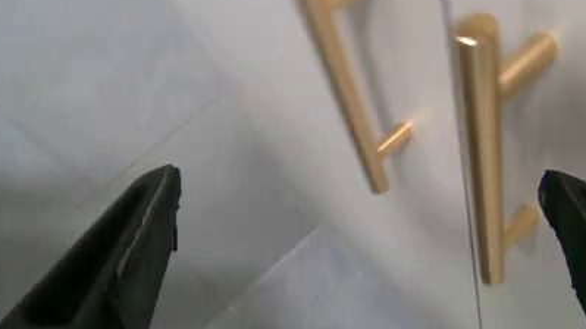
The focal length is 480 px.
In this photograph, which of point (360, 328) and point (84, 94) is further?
point (360, 328)

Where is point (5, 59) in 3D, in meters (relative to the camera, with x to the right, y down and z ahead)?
(-0.278, -0.101, 0.492)

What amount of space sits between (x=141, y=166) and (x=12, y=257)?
0.195 m

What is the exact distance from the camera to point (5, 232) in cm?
59.3

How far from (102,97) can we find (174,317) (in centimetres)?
44.4

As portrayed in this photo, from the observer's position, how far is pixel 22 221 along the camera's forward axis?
23.35 inches

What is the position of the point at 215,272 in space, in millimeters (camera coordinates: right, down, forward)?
(-133, 188, 832)

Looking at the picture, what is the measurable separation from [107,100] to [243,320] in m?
0.486

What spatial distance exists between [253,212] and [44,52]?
0.387 meters

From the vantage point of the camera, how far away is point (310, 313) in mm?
824

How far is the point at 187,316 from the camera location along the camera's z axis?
0.852 meters

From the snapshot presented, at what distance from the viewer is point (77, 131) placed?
561 millimetres

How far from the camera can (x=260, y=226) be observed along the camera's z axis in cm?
82.5

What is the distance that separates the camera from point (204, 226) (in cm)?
76.2

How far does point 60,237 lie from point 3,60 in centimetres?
24.2

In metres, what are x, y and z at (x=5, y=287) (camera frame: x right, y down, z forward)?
(-0.370, 0.159, 0.636)

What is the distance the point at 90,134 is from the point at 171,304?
375 millimetres

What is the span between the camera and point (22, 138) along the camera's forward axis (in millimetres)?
536

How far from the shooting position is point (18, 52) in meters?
0.495
